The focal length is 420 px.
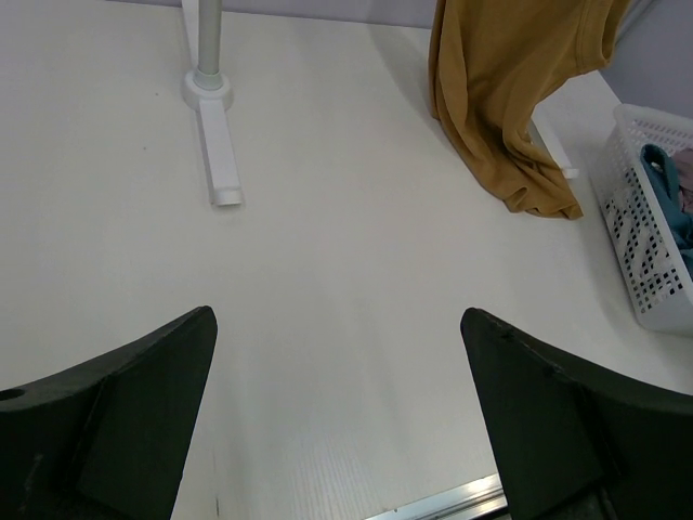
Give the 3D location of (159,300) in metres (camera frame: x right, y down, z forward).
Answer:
(-0.180, 0.035, 0.402)

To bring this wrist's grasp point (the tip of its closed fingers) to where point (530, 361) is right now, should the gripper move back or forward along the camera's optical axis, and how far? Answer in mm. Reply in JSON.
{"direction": "back", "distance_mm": 51}

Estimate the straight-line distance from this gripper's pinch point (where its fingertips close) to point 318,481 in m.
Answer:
0.27

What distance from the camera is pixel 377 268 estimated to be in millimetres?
483

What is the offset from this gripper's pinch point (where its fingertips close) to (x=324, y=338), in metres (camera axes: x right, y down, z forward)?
(-0.022, 0.056, 0.276)

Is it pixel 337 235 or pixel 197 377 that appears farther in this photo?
pixel 337 235

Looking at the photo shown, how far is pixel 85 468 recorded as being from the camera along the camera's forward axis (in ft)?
0.24

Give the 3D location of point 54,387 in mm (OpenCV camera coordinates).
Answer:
(-56, 23, 79)

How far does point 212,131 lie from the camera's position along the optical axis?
495 millimetres

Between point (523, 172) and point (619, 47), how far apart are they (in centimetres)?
55.5

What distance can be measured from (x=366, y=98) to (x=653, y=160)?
0.40 metres

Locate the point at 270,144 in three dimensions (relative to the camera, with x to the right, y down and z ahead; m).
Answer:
(-0.099, -0.151, 0.533)

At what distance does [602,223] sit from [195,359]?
658 mm

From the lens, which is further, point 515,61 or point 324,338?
point 515,61

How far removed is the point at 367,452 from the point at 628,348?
36.4cm

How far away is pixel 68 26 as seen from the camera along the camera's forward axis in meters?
0.55

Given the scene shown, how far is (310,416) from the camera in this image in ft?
1.27

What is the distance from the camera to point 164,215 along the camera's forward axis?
448mm

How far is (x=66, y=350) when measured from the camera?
1.185 feet

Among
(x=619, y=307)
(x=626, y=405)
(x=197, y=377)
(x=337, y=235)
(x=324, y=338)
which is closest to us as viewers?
(x=626, y=405)

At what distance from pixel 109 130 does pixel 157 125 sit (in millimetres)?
52

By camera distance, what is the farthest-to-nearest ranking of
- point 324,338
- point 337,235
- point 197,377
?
point 337,235
point 324,338
point 197,377

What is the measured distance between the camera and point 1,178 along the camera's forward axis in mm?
422

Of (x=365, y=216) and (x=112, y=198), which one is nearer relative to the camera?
(x=112, y=198)

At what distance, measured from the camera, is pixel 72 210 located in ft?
1.39

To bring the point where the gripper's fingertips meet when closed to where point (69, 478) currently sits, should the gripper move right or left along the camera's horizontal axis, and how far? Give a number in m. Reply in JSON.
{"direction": "left", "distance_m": 0.045}

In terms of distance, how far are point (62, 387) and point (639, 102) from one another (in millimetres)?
1086
